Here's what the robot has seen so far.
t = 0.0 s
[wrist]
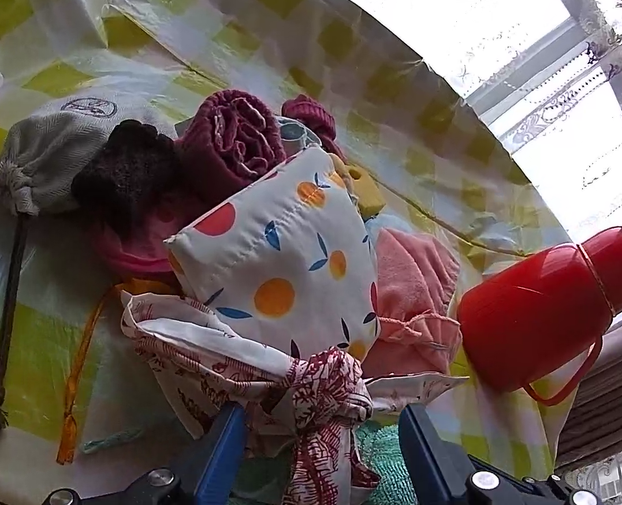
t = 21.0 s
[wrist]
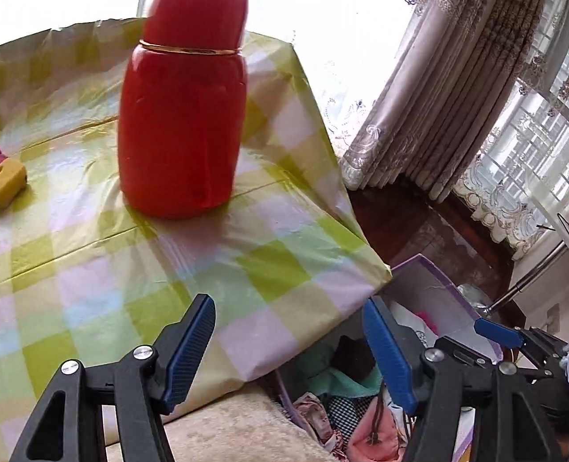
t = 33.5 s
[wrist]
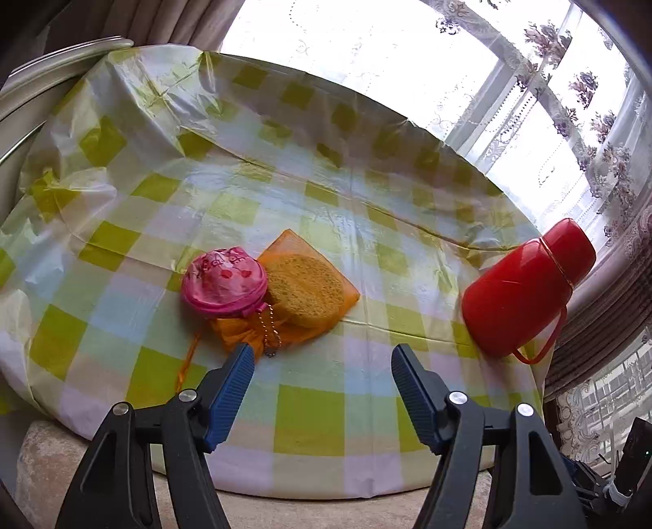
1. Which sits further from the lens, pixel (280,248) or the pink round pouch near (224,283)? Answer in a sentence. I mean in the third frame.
I think pixel (280,248).
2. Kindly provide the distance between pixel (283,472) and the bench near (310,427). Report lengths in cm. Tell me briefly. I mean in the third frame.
approx 4.1 centimeters
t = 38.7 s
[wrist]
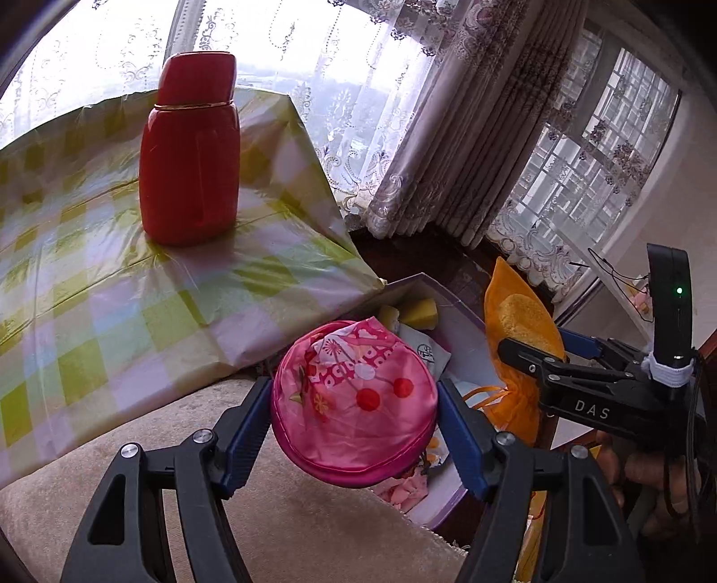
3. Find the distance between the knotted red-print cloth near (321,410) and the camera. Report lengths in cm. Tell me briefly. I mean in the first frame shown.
Around 11.6 centimeters.
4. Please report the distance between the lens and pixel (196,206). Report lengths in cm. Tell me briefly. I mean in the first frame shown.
About 18.0 centimeters.
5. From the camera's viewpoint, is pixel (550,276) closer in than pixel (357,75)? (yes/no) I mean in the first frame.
yes
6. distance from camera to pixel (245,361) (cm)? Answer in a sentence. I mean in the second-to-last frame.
It's about 10.1 centimeters away.
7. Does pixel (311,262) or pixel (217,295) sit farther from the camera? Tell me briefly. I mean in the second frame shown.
Looks like pixel (311,262).
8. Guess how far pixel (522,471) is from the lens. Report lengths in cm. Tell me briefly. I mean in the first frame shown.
29.1 centimeters.
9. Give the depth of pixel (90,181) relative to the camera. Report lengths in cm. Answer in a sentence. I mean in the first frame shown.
It's roughly 13.5 centimeters from the lens.
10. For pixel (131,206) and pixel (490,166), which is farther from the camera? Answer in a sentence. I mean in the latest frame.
Pixel (490,166) is further.
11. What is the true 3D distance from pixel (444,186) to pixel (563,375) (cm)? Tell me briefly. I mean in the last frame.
Around 145.0 centimeters, point to point.
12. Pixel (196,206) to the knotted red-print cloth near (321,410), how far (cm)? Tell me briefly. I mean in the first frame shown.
Best guess: 12.1 centimeters.
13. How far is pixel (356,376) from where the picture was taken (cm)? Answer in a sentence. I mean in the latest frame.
It's about 10.3 centimeters away.
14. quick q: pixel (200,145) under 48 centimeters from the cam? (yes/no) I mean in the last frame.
yes
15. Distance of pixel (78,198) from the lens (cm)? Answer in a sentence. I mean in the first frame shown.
That's 14.5 centimeters.
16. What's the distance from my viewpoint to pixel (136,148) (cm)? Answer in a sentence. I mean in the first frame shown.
The depth is 15.0 centimeters.
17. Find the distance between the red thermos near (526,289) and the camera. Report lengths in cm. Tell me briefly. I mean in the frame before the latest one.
Roughly 24.6 centimeters.
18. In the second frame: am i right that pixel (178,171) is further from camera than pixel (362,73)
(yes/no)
no
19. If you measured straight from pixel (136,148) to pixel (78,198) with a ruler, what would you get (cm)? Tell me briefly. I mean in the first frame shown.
3.7 centimeters or so.
